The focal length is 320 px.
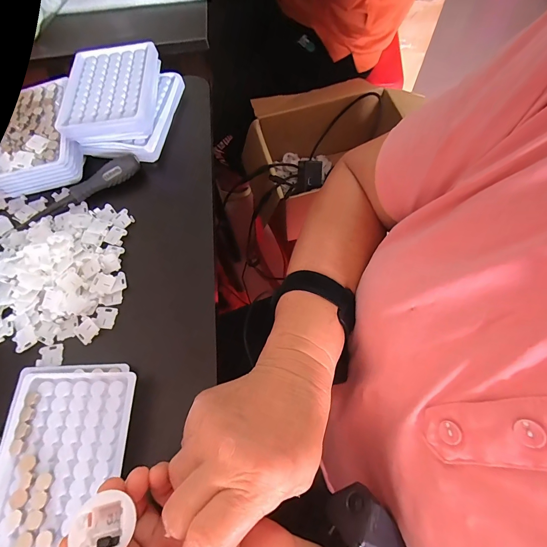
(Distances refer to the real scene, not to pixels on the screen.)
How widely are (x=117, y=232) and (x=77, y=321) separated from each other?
9.8cm

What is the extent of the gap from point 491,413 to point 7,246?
444 millimetres

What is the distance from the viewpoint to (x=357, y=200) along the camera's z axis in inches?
11.96

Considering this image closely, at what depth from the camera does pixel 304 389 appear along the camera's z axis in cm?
20.9

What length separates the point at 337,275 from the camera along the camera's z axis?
27.2 centimetres

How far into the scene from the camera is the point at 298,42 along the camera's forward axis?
67.1cm

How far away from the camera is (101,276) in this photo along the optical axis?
31.2 centimetres

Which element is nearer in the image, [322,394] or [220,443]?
[220,443]

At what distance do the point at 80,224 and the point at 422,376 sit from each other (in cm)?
35.0

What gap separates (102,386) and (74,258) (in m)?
0.129

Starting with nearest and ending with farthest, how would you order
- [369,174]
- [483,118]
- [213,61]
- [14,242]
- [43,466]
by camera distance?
[483,118] → [43,466] → [369,174] → [14,242] → [213,61]

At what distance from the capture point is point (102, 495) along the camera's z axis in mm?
180

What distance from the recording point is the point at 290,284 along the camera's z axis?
27.5cm

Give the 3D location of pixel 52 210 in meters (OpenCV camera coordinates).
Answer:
(-0.246, -0.070, 0.350)

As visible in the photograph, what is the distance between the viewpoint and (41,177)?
13.72 inches

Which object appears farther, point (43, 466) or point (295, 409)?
point (43, 466)

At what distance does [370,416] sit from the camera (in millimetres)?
235

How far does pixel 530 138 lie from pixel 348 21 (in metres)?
0.632

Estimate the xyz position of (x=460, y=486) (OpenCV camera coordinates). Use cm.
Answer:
(10.5, 11.9, 17.7)

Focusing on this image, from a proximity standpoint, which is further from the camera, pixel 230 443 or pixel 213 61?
pixel 213 61

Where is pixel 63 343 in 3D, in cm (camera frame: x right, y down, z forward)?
(-19.5, 6.5, 29.3)

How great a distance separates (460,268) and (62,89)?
0.459 meters

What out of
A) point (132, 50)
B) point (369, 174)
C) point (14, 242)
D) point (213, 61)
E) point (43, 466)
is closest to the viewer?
point (43, 466)
